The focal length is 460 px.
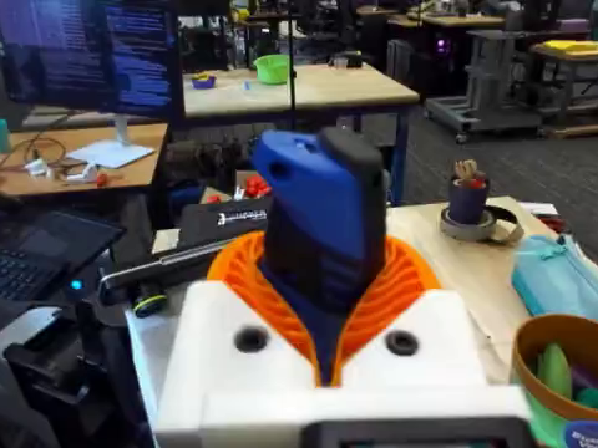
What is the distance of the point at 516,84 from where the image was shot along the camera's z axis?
3968mm

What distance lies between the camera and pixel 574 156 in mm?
3124

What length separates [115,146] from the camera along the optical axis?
169.6 cm

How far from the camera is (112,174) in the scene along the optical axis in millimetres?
1489

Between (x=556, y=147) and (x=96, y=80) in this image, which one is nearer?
(x=96, y=80)

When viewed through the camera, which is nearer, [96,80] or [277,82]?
[96,80]

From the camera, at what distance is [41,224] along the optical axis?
3.243 ft

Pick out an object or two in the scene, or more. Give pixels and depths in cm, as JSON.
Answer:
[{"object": "bucket", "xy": [588, 372], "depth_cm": 49.0}]

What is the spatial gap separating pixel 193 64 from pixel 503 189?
2285 millimetres

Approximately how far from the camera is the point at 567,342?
494 mm

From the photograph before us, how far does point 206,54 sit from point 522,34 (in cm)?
250.0

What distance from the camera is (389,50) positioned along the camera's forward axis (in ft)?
14.28

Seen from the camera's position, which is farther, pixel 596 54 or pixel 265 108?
pixel 596 54

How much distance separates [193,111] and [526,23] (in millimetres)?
3118

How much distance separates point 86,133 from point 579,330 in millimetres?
1856

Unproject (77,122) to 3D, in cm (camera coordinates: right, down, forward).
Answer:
(-96.3, -44.4, 200.8)

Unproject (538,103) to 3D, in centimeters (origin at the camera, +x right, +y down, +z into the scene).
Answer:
(206.4, -103.7, 384.8)

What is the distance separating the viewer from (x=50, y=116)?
2075 mm
